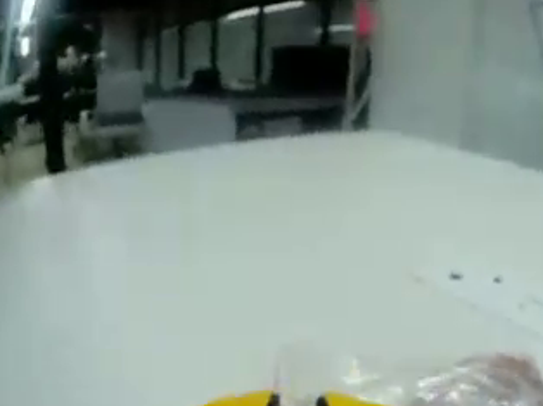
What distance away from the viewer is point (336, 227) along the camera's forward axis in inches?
12.85

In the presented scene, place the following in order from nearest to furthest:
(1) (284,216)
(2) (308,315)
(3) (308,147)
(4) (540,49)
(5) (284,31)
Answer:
1. (2) (308,315)
2. (1) (284,216)
3. (3) (308,147)
4. (4) (540,49)
5. (5) (284,31)

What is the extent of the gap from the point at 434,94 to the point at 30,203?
236.7cm

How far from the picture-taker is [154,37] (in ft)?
14.092

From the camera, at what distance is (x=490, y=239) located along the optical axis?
30.7 centimetres

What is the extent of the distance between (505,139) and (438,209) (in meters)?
2.209

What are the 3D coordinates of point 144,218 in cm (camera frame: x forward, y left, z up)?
(33.5, 12.1, -1.4)

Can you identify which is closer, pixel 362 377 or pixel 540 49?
pixel 362 377

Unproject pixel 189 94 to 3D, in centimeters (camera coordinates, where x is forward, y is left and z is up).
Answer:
(228.0, 53.4, 71.1)

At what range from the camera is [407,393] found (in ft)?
0.455

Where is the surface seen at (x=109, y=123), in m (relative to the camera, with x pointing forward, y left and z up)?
(2.778, 1.331, 0.668)

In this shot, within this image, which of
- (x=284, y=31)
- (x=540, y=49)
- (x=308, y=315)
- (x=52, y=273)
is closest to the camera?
(x=308, y=315)

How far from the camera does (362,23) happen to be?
2329 mm

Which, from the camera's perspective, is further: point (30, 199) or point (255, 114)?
point (255, 114)

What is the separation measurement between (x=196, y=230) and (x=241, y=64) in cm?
400.5

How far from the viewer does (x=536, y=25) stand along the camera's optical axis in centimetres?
170.8

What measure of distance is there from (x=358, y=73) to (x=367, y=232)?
2408 millimetres

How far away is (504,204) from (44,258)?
512mm

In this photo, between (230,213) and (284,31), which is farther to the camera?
(284,31)

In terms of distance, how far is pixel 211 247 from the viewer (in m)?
0.280

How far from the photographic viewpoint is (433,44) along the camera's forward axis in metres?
2.091

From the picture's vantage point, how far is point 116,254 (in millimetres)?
264

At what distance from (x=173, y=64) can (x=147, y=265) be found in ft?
15.247
